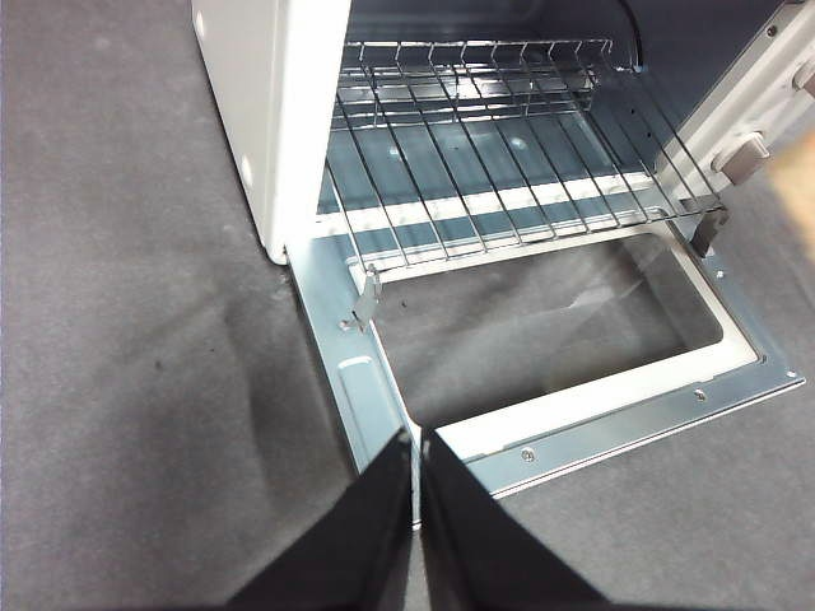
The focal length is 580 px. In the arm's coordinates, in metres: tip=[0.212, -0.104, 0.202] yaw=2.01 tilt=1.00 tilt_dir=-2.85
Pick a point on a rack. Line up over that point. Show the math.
Rack: pixel (496, 153)
Where the gripper would land: (330, 583)
Offset right in the image ≈ 0.100 m
Offset up in the image ≈ 0.308 m
Image right, in the arm's axes = (cos(yaw), sin(yaw)) = (cos(2.01), sin(2.01)) = (-0.425, 0.905)
Image up, in the arm's axes = (-sin(yaw), cos(yaw)) = (-0.905, -0.425)
Move = offset right × image right + offset up × image up = 0.100 × (-0.425, 0.905) + 0.308 × (-0.905, -0.425) = (-0.321, -0.040) m
Goal = tip + move = (0.212, -0.104) + (-0.321, -0.040) = (-0.109, -0.144) m
Distance to move = √((-0.321)² + (-0.040)²) = 0.323 m
Lined up to begin with (within 0.02 m)? 0.323 ≥ 0.02, so no
